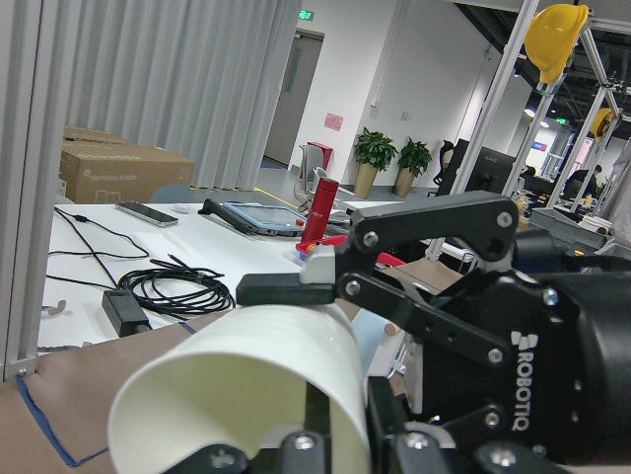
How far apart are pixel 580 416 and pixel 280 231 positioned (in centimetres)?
130.3

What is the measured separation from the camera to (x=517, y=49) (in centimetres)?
122.5

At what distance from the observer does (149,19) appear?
3426mm

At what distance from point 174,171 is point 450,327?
10.516 ft

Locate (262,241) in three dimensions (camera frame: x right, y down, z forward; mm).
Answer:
(-165, 7, 1366)

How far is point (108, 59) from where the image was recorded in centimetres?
330.4

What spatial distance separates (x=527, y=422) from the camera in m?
0.179

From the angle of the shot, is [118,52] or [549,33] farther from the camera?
[118,52]

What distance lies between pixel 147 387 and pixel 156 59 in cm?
388.4

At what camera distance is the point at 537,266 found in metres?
0.237

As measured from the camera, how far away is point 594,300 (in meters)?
0.164

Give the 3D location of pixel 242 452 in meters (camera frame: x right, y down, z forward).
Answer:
(-0.018, 0.051, 0.109)

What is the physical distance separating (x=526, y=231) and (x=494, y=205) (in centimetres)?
10.4

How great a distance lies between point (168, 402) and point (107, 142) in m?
3.307

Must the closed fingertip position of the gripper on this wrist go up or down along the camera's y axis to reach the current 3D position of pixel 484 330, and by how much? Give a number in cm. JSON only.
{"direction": "up", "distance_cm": 2.3}

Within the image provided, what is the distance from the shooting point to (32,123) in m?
0.398

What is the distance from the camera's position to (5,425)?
1.414 feet

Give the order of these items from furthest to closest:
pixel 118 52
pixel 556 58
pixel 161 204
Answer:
pixel 118 52 → pixel 556 58 → pixel 161 204

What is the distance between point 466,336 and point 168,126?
404.7 centimetres

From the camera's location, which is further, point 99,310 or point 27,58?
point 99,310

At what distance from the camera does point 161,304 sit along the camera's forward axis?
2.768ft

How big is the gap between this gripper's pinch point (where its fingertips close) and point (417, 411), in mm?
37

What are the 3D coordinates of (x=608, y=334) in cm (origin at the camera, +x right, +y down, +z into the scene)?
(9.9, 3.2, 15.5)

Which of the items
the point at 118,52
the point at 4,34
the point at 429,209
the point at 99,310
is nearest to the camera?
the point at 429,209

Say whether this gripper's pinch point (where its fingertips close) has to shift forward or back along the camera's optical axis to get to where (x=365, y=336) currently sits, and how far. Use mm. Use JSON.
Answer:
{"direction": "forward", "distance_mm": 369}

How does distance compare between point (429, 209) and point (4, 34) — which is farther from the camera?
point (4, 34)

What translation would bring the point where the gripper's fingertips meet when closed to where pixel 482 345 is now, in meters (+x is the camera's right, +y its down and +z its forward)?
(0.048, -0.018, 0.008)
